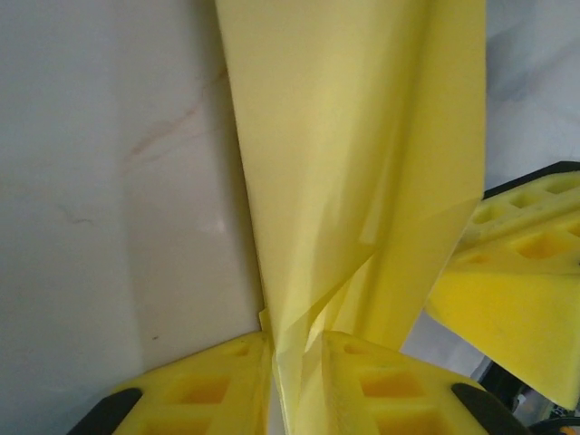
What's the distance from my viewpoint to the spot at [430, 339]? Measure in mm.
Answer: 171 mm, roughly.
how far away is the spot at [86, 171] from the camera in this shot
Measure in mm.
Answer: Estimated at 56 mm.
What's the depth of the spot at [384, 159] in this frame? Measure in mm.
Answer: Approximately 99 mm.
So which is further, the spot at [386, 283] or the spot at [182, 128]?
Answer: I think the spot at [386, 283].
